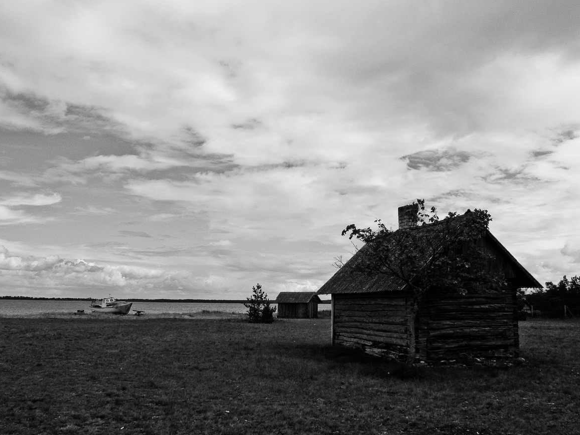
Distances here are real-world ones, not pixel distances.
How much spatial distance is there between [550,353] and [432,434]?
14.6m

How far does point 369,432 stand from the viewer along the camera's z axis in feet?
31.9

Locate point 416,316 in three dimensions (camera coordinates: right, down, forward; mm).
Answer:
(5284, 4140, 18032)

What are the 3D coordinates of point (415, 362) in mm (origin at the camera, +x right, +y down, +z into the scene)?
(5095, 5883, 17591)

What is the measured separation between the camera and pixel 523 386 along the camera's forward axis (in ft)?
45.5

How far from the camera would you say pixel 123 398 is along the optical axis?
1240 centimetres

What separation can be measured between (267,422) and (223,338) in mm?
18530

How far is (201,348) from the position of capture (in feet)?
76.4

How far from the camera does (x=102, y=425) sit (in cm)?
1000

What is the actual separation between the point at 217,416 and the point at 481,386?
8626 millimetres

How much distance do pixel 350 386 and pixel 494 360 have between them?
850cm

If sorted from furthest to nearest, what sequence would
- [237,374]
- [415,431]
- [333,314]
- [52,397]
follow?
[333,314], [237,374], [52,397], [415,431]

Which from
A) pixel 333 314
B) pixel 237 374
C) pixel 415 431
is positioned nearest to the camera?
pixel 415 431

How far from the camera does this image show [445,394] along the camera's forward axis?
43.0ft

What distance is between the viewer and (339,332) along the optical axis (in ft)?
77.7

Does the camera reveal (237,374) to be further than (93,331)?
No

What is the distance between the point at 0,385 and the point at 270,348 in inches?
517

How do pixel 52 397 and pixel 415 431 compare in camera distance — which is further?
pixel 52 397

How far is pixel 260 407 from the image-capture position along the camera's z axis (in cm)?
1161

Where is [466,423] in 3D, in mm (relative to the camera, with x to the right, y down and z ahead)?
(4188, 4895, 10248)

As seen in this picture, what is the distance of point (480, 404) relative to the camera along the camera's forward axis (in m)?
11.9

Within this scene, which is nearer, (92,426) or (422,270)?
(92,426)

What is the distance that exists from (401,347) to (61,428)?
13.4 meters
